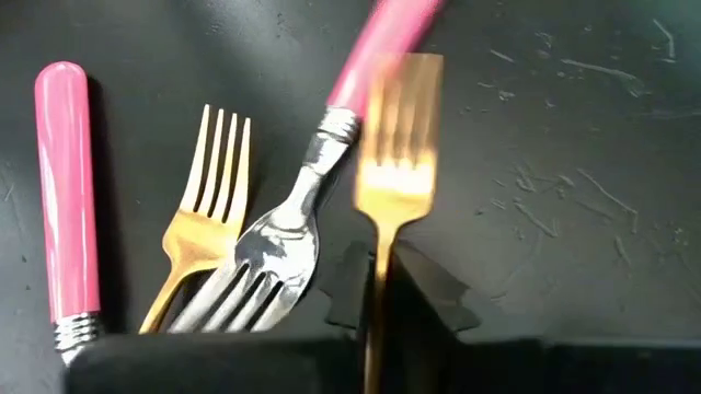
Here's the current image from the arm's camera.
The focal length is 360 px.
I'm about to grab the pink handle. How wide is it in cm?
1.7

What distance separates the steel-headed pink fork from the camera in cm?
10.6

What's the z-distance of the pink handle from the camera in cm?
11.4

